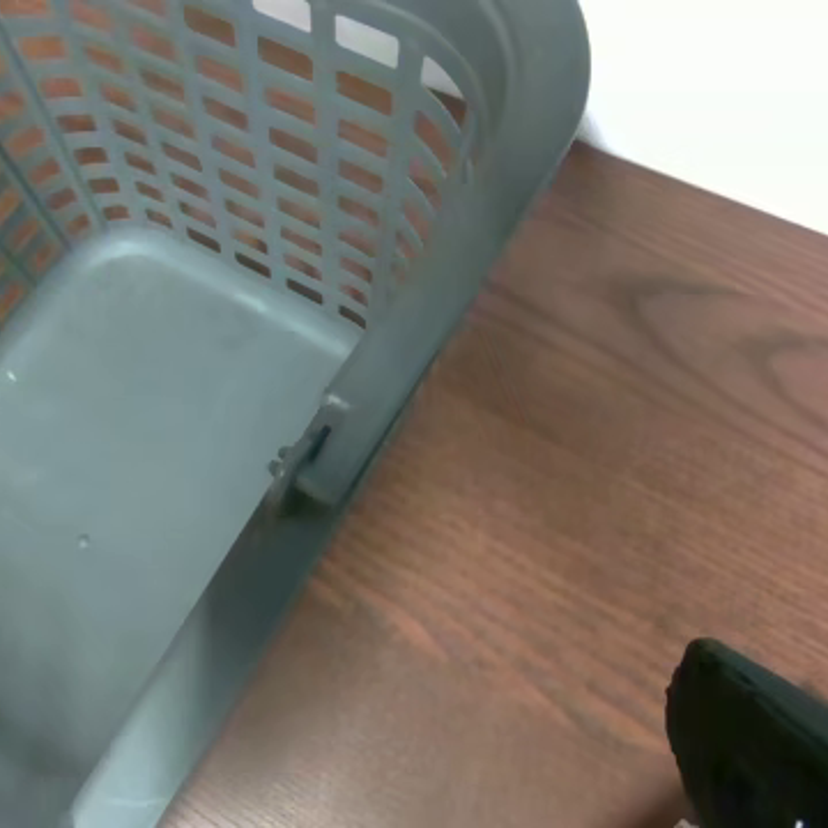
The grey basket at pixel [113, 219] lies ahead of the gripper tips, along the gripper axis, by 392 millimeters.
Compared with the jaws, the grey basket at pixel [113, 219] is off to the left.
